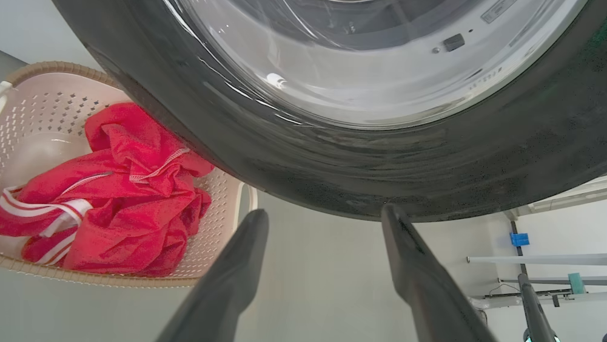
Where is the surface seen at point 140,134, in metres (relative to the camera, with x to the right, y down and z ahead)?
(-0.180, -0.040, 0.345)

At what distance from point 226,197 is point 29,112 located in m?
0.24

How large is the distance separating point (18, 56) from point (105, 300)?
0.33 m

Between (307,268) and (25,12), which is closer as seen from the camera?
(25,12)

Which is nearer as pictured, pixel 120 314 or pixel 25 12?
pixel 25 12

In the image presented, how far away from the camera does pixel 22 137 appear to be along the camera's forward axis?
34.8cm

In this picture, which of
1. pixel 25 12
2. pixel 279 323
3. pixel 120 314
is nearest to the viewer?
pixel 25 12

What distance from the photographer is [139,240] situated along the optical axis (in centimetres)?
34.9

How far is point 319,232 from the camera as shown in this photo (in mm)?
733

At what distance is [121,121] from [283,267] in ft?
1.34

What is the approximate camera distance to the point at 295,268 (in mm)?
645

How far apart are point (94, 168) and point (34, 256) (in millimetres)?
113

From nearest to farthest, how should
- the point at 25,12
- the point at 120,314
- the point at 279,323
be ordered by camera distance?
the point at 25,12 → the point at 120,314 → the point at 279,323

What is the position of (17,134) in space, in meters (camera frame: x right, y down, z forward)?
(-0.308, -0.039, 0.336)

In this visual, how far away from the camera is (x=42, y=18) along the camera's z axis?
326 mm

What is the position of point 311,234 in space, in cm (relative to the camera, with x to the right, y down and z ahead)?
(2.0, 15.1, 71.0)

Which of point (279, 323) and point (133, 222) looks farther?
point (279, 323)

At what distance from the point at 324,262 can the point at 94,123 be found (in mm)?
533

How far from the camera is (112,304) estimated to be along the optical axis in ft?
1.34

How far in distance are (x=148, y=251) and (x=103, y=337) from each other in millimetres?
141

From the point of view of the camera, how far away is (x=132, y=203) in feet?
1.15

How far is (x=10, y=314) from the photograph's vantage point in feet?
1.11

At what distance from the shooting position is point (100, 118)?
0.37m
